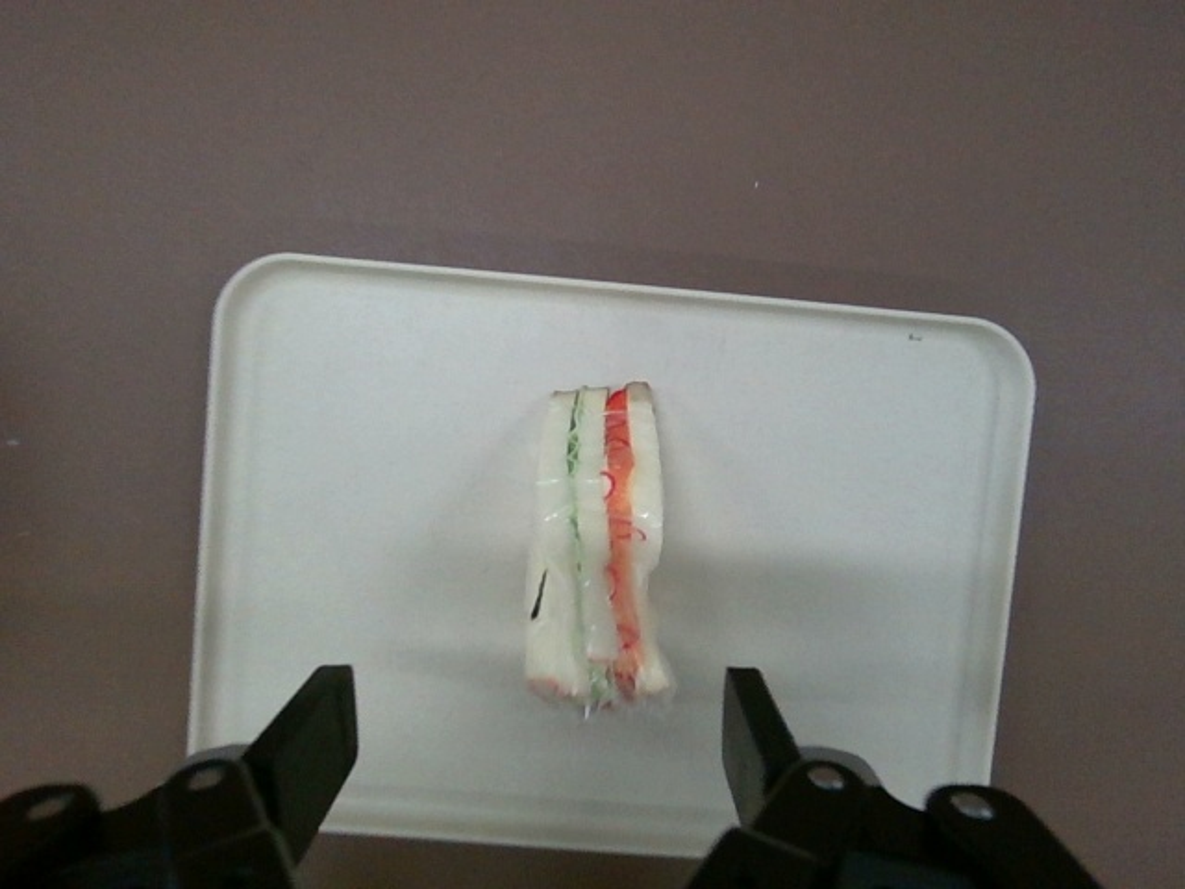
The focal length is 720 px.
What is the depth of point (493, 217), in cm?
32.3
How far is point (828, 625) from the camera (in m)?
0.33
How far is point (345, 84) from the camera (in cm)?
31.9
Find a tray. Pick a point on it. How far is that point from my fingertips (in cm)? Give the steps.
Where the fingertips would meet: pixel (544, 684), depth ≈ 16.3 cm
Tray: pixel (845, 445), depth ≈ 32.8 cm
Forward = object depth - fingertip depth = 32.8 - 16.3 = 16.5 cm
Right of the fingertips ≈ 12.5 cm
Down from the fingertips ≈ -5.6 cm
Total distance = √(forward² + right² + down²) = √(16.5² + 12.5² + (-5.6)²) = 21.4 cm
